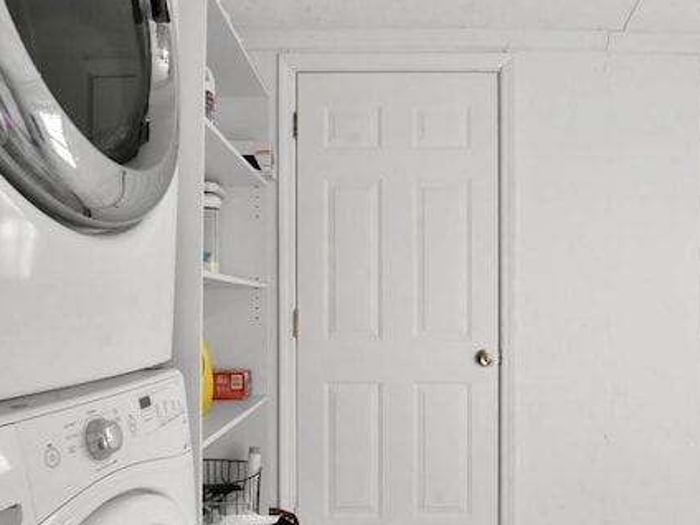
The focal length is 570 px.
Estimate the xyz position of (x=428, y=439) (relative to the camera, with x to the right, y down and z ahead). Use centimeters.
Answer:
(31, 71, 221)

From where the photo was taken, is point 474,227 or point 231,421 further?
point 474,227

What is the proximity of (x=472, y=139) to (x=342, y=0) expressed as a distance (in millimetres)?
701

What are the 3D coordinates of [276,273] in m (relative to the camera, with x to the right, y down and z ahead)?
(-0.29, 0.05, 2.30)

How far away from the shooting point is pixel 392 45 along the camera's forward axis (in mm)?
2333

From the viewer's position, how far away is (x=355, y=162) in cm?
233

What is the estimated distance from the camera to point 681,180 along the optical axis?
2.23 m

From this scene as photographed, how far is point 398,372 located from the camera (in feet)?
7.36

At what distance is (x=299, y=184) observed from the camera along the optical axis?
234 centimetres

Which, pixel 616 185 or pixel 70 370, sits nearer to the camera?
pixel 70 370

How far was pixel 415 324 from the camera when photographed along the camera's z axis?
2.26 metres

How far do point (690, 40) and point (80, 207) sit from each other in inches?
95.1

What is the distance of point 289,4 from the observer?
86.5 inches

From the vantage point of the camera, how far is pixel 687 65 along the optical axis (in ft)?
7.47

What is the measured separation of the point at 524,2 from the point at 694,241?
1139mm

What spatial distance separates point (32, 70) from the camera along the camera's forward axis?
0.65m

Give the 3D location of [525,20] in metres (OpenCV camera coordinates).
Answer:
(0.68, -0.92, 2.24)

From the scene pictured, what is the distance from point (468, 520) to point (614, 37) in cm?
200

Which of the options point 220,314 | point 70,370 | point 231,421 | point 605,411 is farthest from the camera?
point 605,411

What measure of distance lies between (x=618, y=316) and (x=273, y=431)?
1451mm

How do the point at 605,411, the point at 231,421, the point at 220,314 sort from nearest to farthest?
1. the point at 231,421
2. the point at 220,314
3. the point at 605,411

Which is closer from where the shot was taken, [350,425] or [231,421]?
[231,421]

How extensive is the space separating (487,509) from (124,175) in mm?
1922
